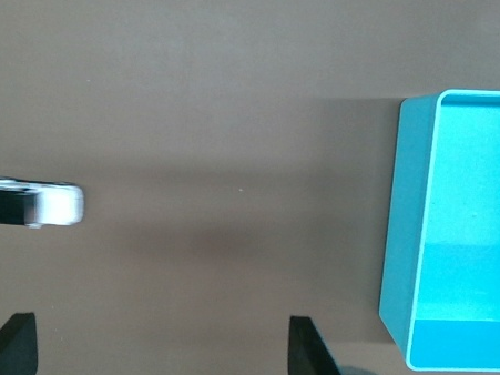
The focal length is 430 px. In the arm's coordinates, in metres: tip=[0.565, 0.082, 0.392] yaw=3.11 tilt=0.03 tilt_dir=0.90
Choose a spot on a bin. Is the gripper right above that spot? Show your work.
Bin: pixel (404, 236)
Where the gripper would land: (189, 174)
Gap right in the picture ≈ 0.259 m
Gap up in the picture ≈ -0.071 m
Picture right, in the arm's axes = (cos(yaw), sin(yaw)) = (cos(3.11), sin(3.11)) = (-1.000, 0.032)
Picture up, in the arm's axes = (-sin(yaw), cos(yaw)) = (-0.032, -1.000)
Move = gap right × picture right + gap up × picture up = 0.259 × (-1.000, 0.032) + (-0.071) × (-0.032, -1.000) = (-0.257, 0.079) m
Target = tip + move = (0.565, 0.082) + (-0.257, 0.079) = (0.308, 0.161) m
Length of the move = √((-0.257)² + 0.079²) = 0.269 m
Lined up (within 0.02 m)? 0.269 ≥ 0.02, so no
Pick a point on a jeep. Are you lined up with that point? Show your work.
Jeep: pixel (24, 205)
Where the gripper would land: (189, 174)
Gap right in the picture ≈ -0.181 m
Gap up in the picture ≈ -0.021 m
Picture right, in the arm's axes = (cos(yaw), sin(yaw)) = (cos(3.11), sin(3.11)) = (-1.000, 0.032)
Picture up, in the arm's axes = (-sin(yaw), cos(yaw)) = (-0.032, -1.000)
Move = gap right × picture right + gap up × picture up = -0.181 × (-1.000, 0.032) + (-0.021) × (-0.032, -1.000) = (0.182, 0.015) m
Target = tip + move = (0.565, 0.082) + (0.182, 0.015) = (0.747, 0.097) m
Length of the move = √(0.182² + 0.015²) = 0.183 m
Lined up (within 0.02 m)? 0.183 ≥ 0.02, so no
